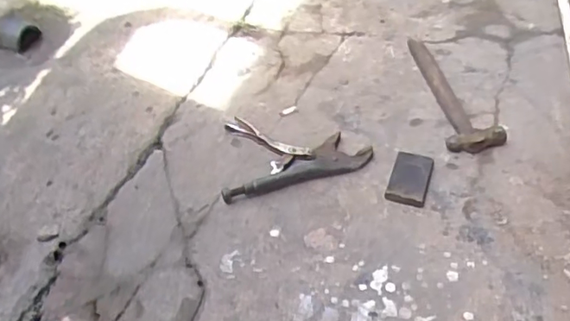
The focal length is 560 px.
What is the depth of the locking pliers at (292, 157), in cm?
83.7
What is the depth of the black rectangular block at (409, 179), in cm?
79.5
